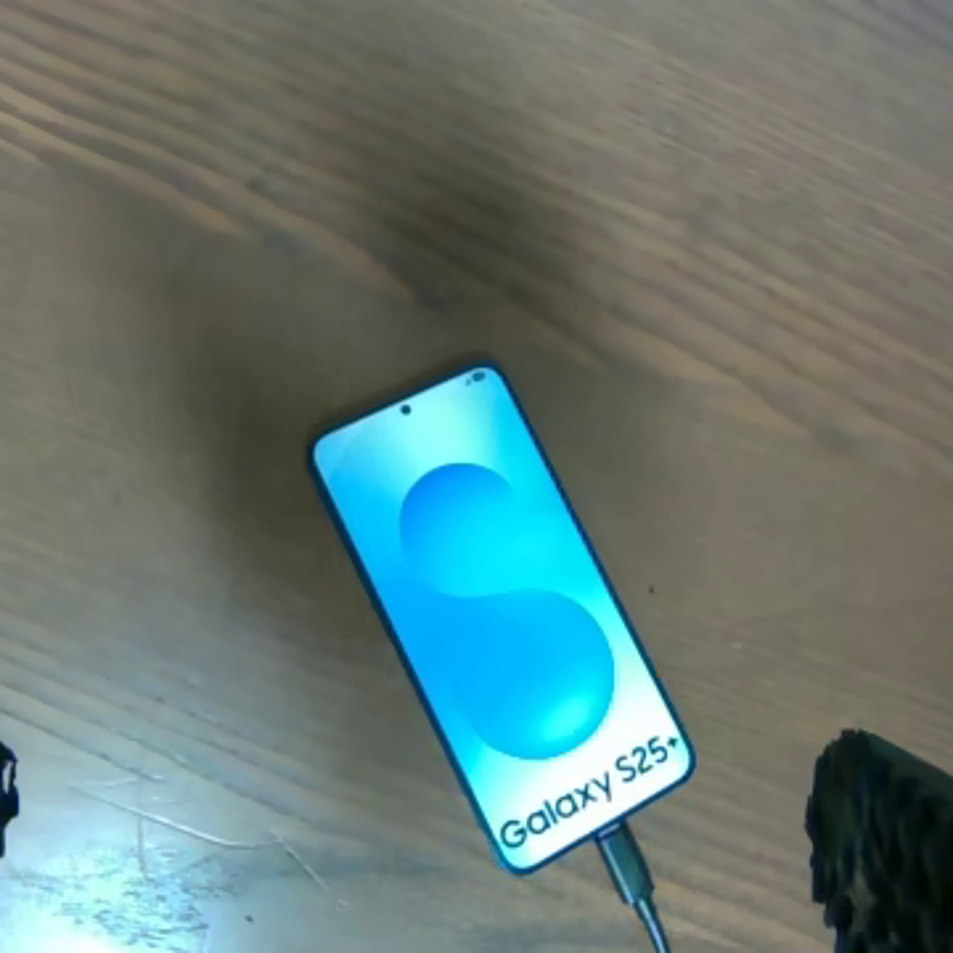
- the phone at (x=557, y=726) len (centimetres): 16
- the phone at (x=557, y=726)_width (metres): 0.07
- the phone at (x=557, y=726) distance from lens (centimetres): 28
